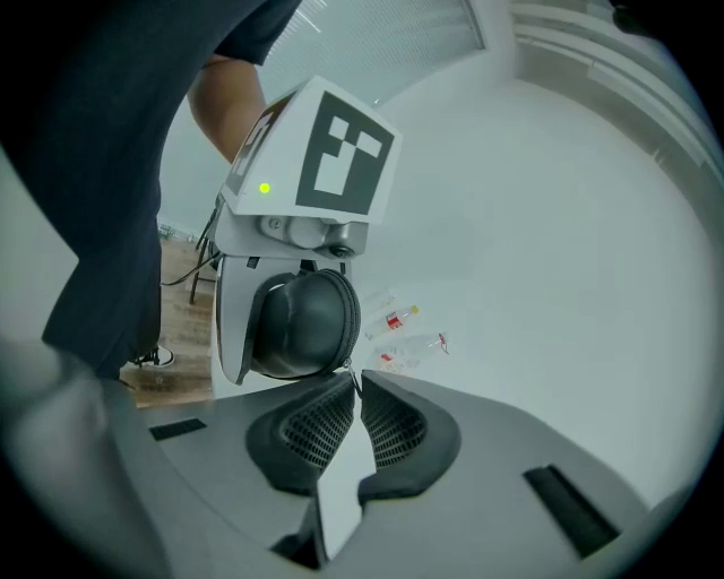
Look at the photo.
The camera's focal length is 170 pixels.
distance camera the spot at (x=376, y=180)
A. 2.4 inches
B. 4.1 inches
C. 1.4 inches
B

Check: the spot at (x=414, y=225) nearer than 40 inches to camera?
A. Yes
B. No
A

depth of the spot at (x=436, y=157) relative to the spot at (x=233, y=361), how much more
A. 41.0 inches
B. 24.8 inches
B

Let me check the distance from the spot at (x=233, y=361) to the spot at (x=436, y=157).
A. 43.4 inches
B. 30.1 inches
A

Does the spot at (x=480, y=321) lie beyond 14 inches of the camera?
A. No
B. Yes
B

